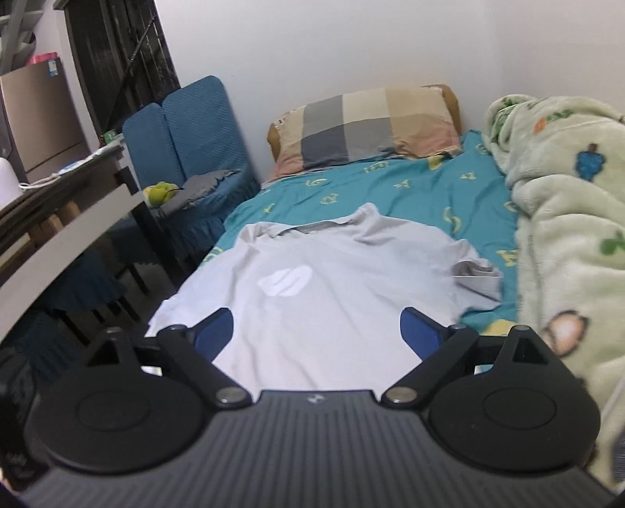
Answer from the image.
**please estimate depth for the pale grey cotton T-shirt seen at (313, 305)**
Approximately 0.428 m.

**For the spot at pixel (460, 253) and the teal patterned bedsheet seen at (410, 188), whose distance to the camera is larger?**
The teal patterned bedsheet seen at (410, 188).

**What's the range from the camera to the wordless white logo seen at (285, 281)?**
Approximately 0.503 m.

